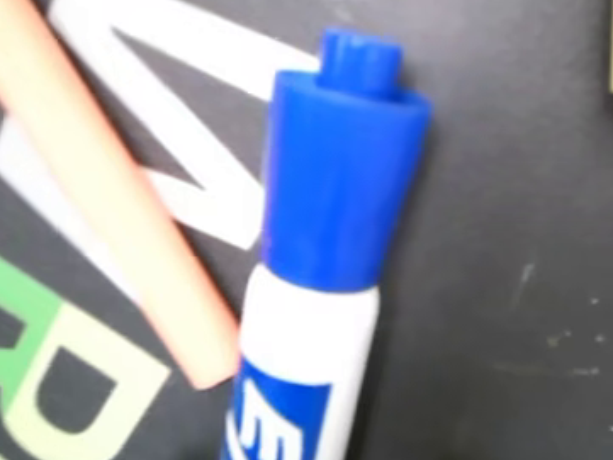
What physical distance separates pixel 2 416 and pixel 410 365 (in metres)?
0.073

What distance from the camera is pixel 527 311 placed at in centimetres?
8.1

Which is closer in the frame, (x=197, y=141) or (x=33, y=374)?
(x=197, y=141)

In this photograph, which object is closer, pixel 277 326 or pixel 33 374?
pixel 277 326

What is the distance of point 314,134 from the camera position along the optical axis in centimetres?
6.1

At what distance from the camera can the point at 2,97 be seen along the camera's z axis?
0.263 feet

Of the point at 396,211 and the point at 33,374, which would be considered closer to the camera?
the point at 396,211

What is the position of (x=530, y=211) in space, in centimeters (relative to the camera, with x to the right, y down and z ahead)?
(3.0, -0.3, 7.6)

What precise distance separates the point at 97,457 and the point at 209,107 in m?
0.066

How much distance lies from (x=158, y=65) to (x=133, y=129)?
0.033ft

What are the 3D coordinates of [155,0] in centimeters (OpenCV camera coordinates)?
(-1.9, -3.0, 8.0)

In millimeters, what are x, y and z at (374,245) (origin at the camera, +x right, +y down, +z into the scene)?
(8, 2, 68)

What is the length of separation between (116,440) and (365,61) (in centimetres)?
8.0

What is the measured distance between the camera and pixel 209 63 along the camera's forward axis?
8.1cm

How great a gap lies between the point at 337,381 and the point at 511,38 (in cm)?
4.7

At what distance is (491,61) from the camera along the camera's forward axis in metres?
0.072

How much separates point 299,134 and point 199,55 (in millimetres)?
26

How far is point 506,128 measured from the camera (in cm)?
7.3

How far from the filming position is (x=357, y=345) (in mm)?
73

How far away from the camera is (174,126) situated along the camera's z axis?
8.5 centimetres

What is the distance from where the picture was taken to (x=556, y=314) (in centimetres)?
8.0
